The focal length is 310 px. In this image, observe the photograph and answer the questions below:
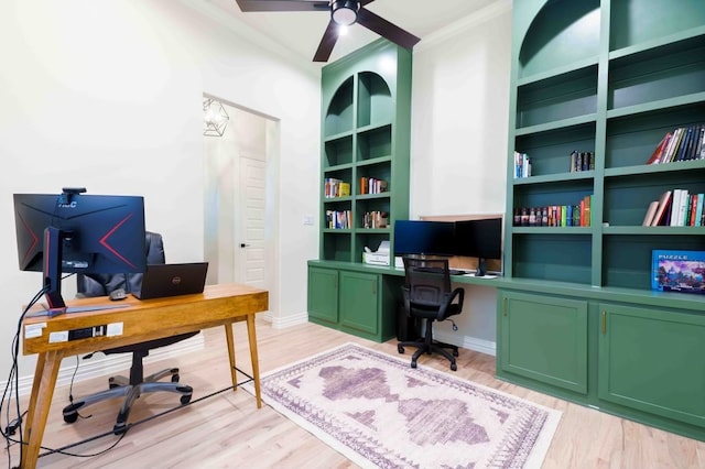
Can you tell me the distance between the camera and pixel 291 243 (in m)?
3.87

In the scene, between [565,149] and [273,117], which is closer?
[565,149]

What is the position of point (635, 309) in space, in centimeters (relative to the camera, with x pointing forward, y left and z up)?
(190, -175, -47)

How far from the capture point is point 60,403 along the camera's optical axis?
2.05m

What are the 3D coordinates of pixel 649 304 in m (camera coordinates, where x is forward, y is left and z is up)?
(1.85, -1.79, -0.42)

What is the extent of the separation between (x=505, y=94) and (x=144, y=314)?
335 cm

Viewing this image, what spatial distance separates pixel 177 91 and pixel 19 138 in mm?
1194

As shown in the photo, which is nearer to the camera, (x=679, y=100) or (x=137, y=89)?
(x=679, y=100)

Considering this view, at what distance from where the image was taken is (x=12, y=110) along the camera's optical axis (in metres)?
2.10

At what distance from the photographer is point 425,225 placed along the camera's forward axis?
3.16m

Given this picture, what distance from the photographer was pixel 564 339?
2.17 metres

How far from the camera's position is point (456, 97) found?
3268mm

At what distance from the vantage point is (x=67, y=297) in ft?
7.70

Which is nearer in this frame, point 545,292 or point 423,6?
point 545,292

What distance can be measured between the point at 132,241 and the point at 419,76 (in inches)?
132

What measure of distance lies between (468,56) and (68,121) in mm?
3588

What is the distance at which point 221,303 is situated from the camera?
70.1 inches

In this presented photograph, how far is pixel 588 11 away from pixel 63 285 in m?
4.61

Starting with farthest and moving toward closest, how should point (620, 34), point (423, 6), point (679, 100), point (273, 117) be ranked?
point (273, 117) > point (423, 6) > point (620, 34) > point (679, 100)

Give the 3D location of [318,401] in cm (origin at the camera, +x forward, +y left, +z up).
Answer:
(209, 23, -114)

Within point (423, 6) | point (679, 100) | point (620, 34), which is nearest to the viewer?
point (679, 100)

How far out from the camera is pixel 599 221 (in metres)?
2.18

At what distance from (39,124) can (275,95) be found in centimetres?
215
